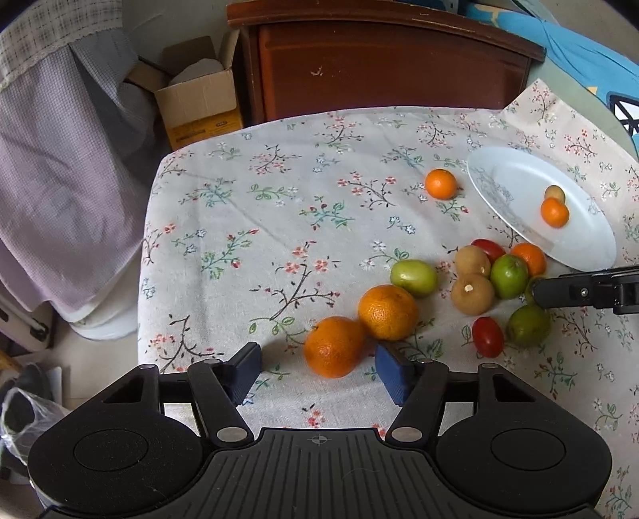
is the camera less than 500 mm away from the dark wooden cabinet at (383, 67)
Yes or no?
Yes.
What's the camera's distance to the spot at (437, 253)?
I'd estimate 21.4 cm.
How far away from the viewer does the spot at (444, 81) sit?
The depth is 33.1 cm.
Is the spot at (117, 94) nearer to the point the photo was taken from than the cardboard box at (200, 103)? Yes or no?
Yes.
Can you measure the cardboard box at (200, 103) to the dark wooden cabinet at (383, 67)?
I get 27.2 cm.
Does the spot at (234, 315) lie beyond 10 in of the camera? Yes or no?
No.
